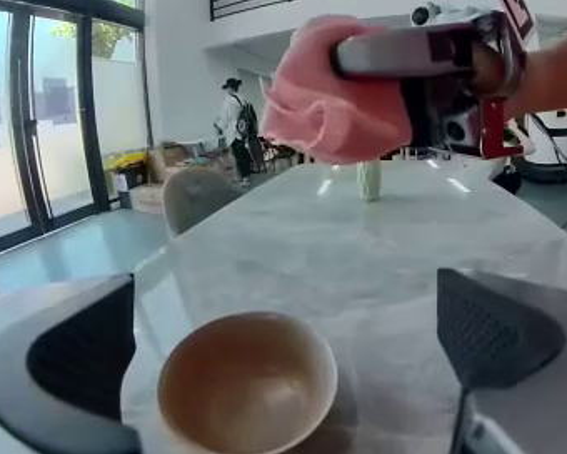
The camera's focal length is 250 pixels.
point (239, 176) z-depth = 3.95 m
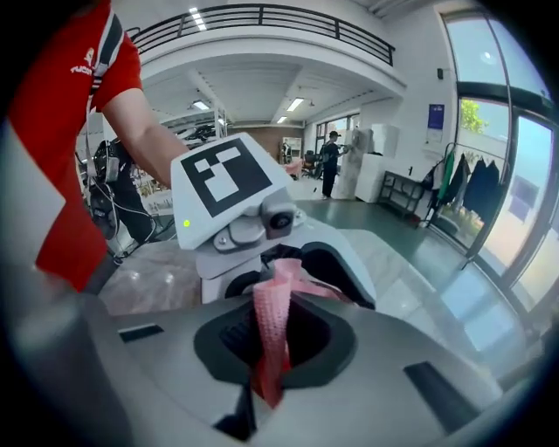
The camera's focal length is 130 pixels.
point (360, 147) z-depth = 2.53 m
